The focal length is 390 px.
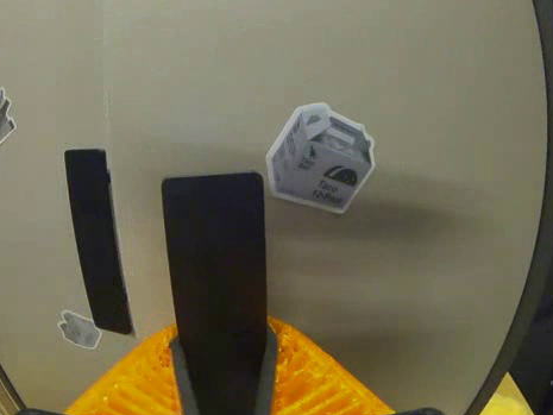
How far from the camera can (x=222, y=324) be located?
11.9 cm

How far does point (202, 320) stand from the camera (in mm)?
118

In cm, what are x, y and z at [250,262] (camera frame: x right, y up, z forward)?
(-0.8, -2.0, 11.9)

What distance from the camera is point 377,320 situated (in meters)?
0.159

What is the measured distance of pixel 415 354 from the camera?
0.164m

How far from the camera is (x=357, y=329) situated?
0.523 ft

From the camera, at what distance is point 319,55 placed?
0.129 metres

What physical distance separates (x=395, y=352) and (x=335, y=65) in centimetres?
14.5

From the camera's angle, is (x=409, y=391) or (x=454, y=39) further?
(x=409, y=391)

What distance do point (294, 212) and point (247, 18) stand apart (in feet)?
0.281

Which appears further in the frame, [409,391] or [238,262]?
[409,391]

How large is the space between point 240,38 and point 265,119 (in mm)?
37

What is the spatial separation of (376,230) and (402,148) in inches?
1.47

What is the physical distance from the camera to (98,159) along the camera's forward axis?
140mm

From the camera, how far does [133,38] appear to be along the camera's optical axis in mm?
128

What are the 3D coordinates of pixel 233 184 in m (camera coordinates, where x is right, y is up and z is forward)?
(-0.013, 0.008, 0.115)

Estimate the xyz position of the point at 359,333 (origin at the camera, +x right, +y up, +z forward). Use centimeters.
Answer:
(3.8, -6.4, 16.0)

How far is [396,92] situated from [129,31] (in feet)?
0.356

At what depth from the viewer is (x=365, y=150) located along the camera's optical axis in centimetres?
13.9

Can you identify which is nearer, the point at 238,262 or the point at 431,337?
the point at 238,262
